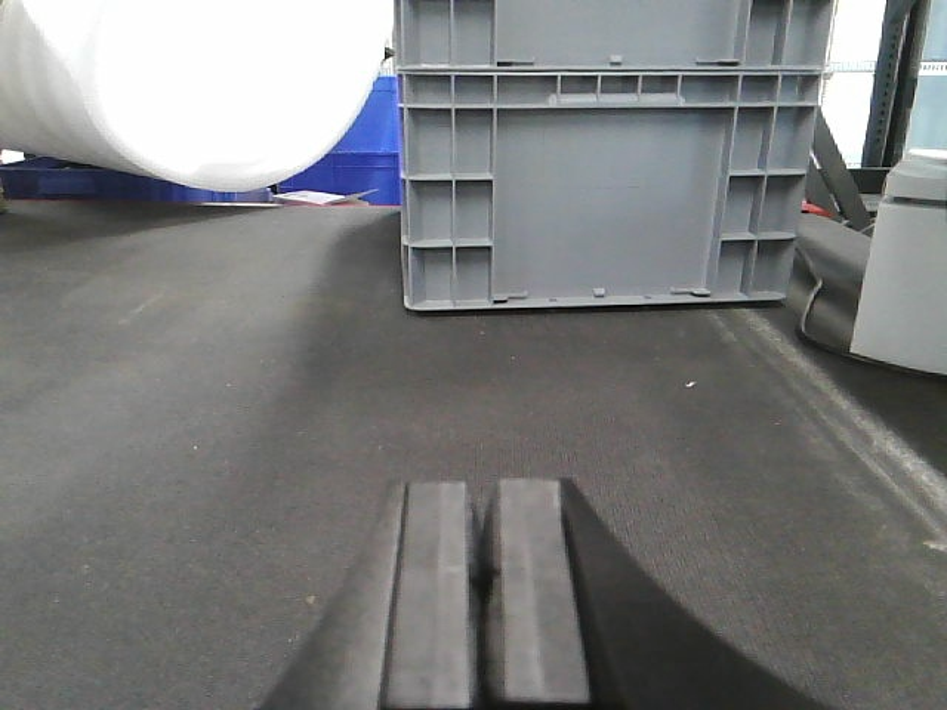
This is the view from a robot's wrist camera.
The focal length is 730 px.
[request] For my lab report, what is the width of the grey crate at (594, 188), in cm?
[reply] 22.5 cm.
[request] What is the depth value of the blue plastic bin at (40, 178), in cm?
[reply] 129.5 cm.
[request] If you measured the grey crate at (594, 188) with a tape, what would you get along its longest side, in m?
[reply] 0.392 m.
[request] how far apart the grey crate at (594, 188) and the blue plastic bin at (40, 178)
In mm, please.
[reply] 1044 mm.
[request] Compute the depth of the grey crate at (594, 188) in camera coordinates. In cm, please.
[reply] 72.7 cm.
